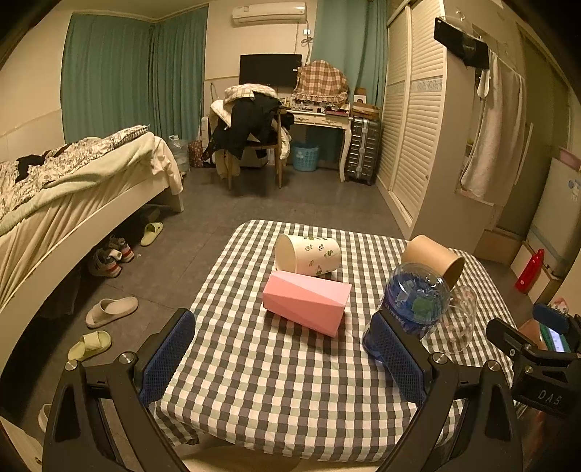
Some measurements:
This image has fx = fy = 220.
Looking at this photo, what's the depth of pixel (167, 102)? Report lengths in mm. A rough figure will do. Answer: 2542 millimeters.
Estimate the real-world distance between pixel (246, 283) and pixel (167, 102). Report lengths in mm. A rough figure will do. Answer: 3604 millimeters.
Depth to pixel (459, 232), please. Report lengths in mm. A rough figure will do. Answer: 1181 millimeters.
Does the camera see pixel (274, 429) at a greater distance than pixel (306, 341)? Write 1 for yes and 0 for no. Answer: 0
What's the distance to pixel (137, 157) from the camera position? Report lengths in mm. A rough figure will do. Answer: 957 millimeters.
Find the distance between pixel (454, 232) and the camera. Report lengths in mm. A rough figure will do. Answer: 1191 millimeters.
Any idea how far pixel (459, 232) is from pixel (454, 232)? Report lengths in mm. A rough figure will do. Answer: 51 millimeters.
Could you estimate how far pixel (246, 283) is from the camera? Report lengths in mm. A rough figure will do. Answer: 323 millimeters.
